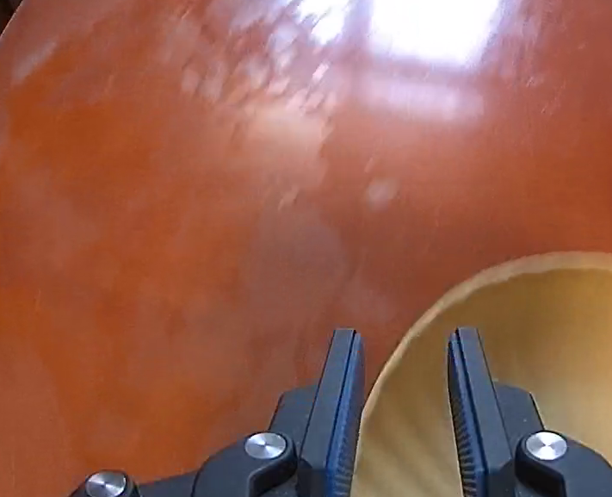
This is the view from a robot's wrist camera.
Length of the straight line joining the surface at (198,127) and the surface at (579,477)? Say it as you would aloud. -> Twenty-one centimetres
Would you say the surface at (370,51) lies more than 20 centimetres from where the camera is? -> Yes
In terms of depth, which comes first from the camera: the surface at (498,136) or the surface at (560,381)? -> The surface at (560,381)
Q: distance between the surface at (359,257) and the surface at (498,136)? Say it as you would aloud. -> Nine centimetres
